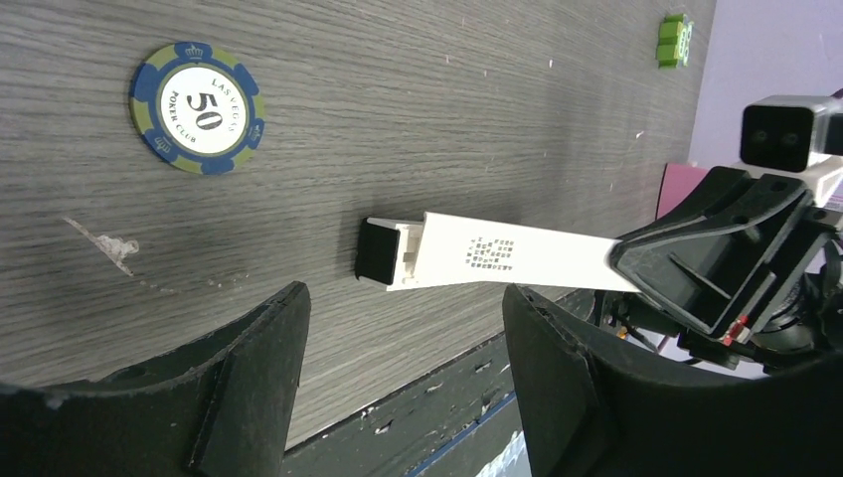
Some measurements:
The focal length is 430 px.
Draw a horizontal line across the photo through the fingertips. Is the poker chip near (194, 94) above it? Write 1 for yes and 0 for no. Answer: 1
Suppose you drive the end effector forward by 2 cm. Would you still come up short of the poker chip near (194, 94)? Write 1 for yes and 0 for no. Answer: 1
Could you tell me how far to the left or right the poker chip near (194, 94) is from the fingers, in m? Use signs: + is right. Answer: -0.066
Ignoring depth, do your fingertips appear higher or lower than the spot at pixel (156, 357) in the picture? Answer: higher
